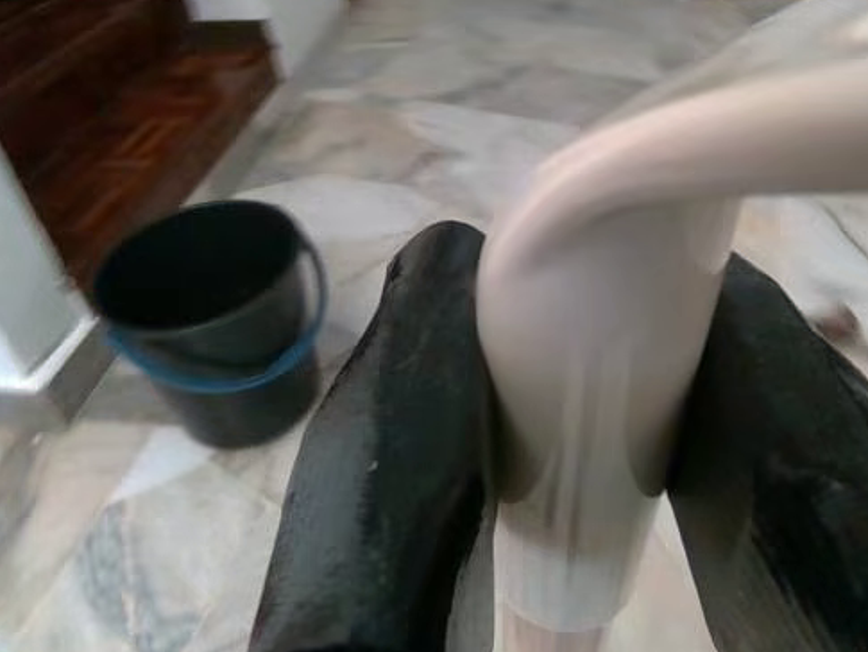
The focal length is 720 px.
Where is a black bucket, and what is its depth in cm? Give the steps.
Position in the image: (237, 321)
Edge pixels: (153, 382), (310, 242)
Apparent span = √((310 - 153)² + (382 - 242)²) = 210 px
True span ≈ 26.8 cm
Depth = focal length · true span / apparent span = 720 · 26.8 / 210 = 91.9 cm
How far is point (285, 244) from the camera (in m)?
1.074
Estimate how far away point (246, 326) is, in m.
0.899
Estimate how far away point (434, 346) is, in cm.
6.4
